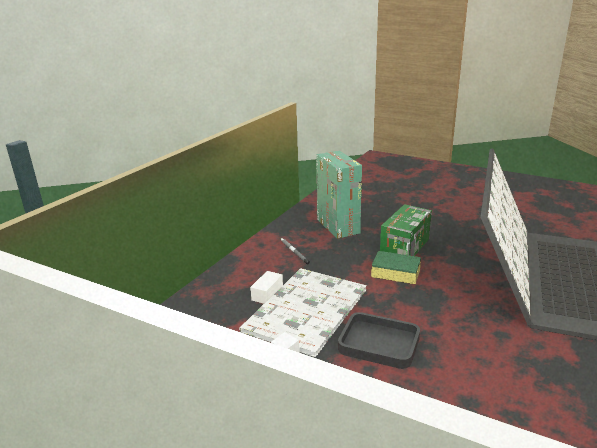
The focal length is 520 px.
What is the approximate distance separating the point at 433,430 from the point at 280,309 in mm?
625

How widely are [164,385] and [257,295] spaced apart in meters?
0.531

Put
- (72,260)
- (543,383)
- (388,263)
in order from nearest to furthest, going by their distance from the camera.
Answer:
1. (543,383)
2. (388,263)
3. (72,260)

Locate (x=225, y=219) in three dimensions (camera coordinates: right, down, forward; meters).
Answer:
(-0.212, -0.013, 1.542)

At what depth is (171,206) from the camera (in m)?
1.331

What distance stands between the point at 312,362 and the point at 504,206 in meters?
0.737

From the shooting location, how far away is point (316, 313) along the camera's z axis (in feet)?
2.908

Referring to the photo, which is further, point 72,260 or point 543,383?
point 72,260

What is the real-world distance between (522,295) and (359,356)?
0.290m

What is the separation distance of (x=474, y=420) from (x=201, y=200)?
1209mm

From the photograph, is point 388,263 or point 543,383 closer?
point 543,383

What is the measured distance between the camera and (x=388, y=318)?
85.3 cm

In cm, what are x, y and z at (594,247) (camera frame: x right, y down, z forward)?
(61.5, 4.9, 104.7)

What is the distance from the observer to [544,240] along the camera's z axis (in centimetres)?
108.1

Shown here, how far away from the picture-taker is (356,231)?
115.5 cm

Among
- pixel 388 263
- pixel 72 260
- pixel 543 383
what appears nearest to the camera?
pixel 543 383

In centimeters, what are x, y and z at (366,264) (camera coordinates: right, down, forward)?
(13.7, 8.1, 104.2)

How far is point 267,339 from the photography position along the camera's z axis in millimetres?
843

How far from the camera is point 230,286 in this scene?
3.245 ft

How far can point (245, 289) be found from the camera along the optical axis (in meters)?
0.978

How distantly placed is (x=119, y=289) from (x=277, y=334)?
1.797 ft

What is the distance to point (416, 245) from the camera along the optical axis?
1.060m
